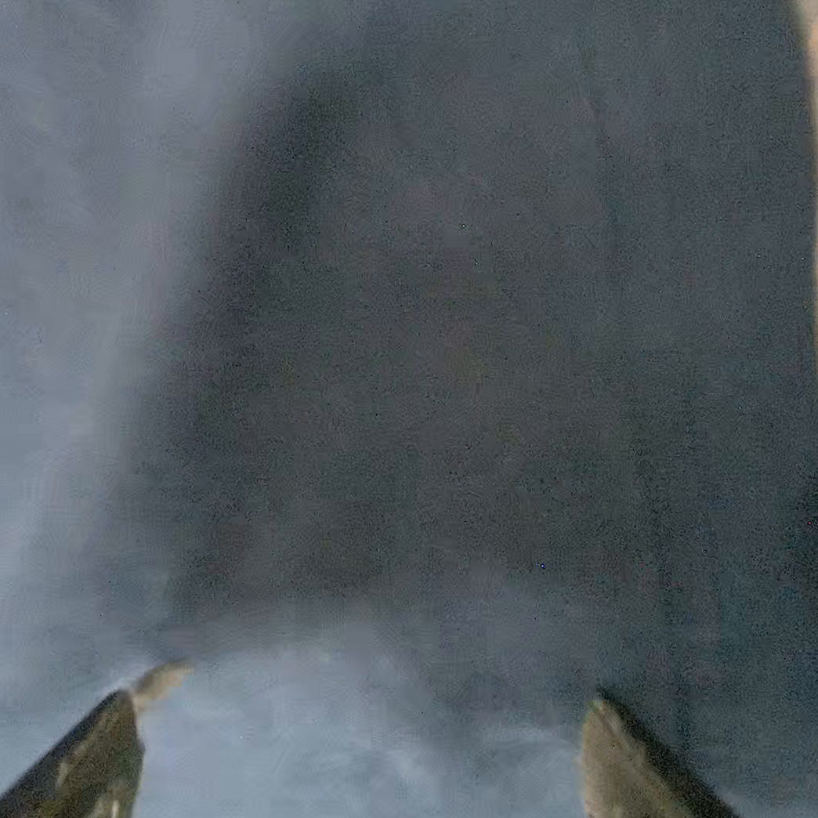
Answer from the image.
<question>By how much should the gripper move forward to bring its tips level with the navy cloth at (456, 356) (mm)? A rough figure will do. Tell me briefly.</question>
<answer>About 18 mm, forward only.</answer>
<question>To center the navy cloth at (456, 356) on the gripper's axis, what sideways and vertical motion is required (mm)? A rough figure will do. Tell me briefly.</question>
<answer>Go 15 mm to the right and 57 mm up.</answer>
